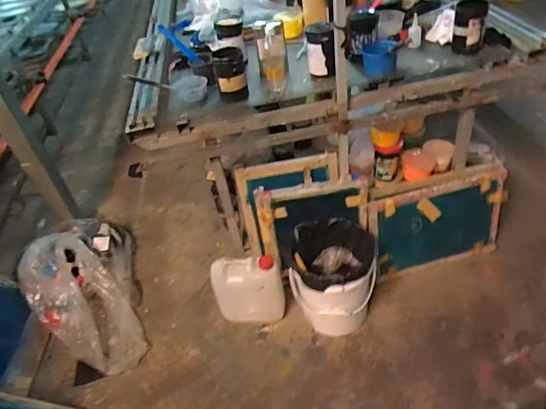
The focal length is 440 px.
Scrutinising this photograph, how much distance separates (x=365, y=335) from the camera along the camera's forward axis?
1.690 m

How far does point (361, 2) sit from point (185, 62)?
2.364 feet

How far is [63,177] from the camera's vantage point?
2.242 meters

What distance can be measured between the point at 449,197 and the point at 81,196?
1.944 metres

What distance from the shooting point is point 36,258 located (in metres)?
1.739

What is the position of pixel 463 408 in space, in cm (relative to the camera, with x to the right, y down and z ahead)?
(61.8, 66.3, 142.0)

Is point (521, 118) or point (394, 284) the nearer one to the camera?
point (394, 284)

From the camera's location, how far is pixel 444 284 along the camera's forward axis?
178.0cm

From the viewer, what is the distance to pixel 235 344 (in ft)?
5.577

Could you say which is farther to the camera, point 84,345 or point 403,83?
point 84,345

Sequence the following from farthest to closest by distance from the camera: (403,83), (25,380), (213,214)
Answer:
(213,214) > (25,380) > (403,83)

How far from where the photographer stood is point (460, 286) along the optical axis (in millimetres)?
1762

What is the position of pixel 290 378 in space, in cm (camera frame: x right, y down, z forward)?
(6.2, 62.6, 156.8)

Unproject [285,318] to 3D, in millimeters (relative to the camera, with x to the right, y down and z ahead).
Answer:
(48, 463, 1774)

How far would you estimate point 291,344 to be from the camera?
165.8 cm

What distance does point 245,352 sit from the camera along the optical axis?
166.5cm

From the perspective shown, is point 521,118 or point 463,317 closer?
point 463,317

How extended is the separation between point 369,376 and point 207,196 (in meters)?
1.414

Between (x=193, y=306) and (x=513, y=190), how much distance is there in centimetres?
155.9

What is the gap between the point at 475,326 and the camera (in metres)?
1.642

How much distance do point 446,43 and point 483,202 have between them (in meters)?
0.627

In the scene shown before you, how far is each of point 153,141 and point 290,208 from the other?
561 millimetres

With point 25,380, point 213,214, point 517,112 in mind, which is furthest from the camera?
point 517,112
